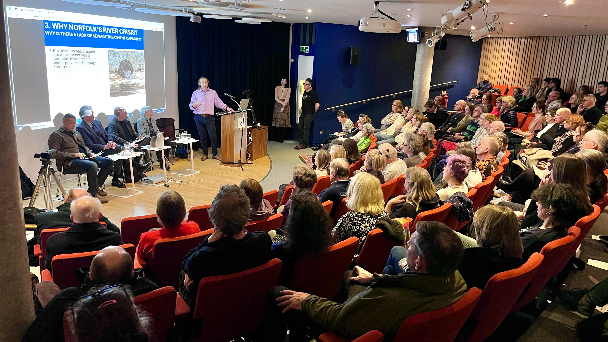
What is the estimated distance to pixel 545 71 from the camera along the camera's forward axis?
13.2 metres

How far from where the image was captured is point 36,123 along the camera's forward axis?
678 centimetres

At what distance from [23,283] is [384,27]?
20.9 ft

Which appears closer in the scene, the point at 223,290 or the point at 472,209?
the point at 223,290

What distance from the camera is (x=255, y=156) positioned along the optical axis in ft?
30.5

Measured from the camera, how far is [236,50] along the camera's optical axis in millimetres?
10453

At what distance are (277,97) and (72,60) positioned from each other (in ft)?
16.4

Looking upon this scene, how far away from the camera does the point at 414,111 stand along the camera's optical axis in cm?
846

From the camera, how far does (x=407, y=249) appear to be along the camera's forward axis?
109 inches

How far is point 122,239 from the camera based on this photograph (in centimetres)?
356

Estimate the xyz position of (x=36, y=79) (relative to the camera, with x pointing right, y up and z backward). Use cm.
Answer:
(-408, 139, -667)

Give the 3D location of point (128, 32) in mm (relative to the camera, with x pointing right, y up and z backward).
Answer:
(-3289, 2593, -8195)

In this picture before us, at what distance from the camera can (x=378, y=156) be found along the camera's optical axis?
15.2 feet

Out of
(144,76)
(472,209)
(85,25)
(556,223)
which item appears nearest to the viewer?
(556,223)

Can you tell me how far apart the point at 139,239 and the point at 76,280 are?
1034mm

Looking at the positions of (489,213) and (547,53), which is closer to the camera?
(489,213)

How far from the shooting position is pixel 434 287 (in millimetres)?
1972

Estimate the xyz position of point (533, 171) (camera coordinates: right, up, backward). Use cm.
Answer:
(260, 0, -497)

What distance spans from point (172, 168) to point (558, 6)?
6759 millimetres

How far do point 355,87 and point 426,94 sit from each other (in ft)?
6.31

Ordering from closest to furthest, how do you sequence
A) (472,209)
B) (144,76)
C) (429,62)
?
(472,209) < (144,76) < (429,62)

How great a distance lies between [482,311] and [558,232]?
1167 millimetres

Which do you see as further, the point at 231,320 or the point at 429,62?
the point at 429,62
